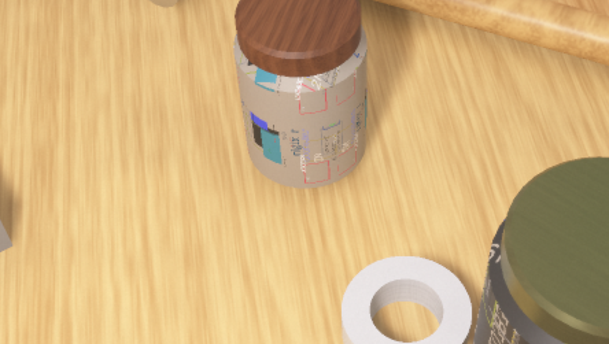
Tell me the distance between the camera and the point at (531,302). [inches] Tell me briefly.
Answer: Estimated at 12.3 in.
Is the jar near (302,77) nearer than 7.1 in to the camera or not? Reply YES or NO.
Answer: NO
Depth reading at the point at (232,300)? [inches] Tell me briefly.
Answer: Roughly 18.2 in.
Kindly provide the distance between the point at (531,302) and the jar near (302,77). [inches] Answer in a sentence.
Answer: My estimate is 6.6 in.
Distance of the point at (336,13) relative to the point at (128,229)? [inches] Tell me briefly.
Answer: roughly 5.8 in
camera to the point at (128,229) distance pls
[inches] Answer in a sentence.
Answer: It's 19.3 in away.
